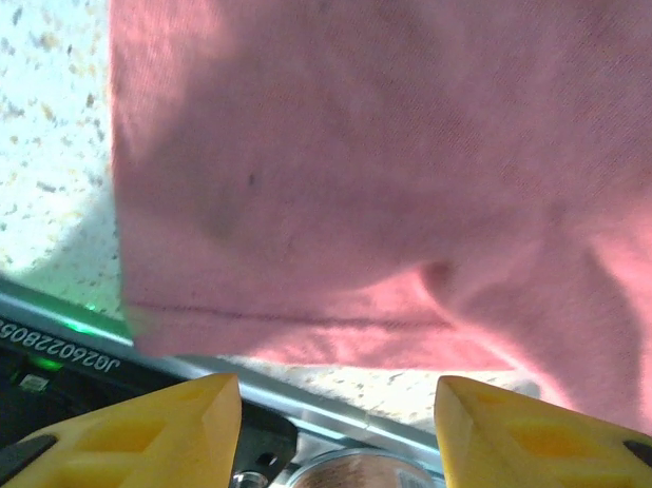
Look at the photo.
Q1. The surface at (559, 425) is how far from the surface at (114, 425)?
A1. 7.6 centimetres

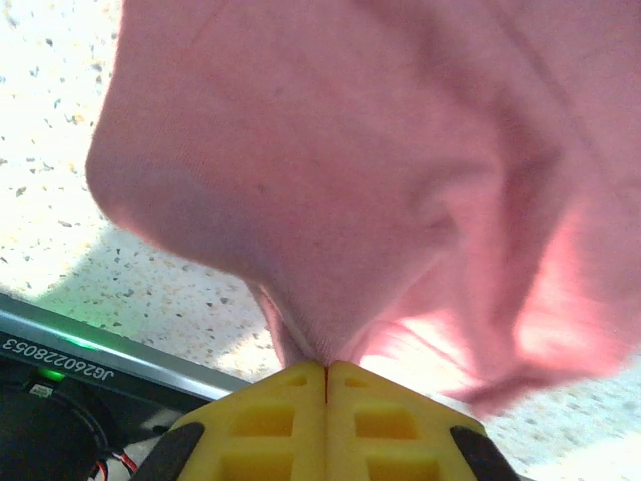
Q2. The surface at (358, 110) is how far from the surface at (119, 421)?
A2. 17.1 centimetres

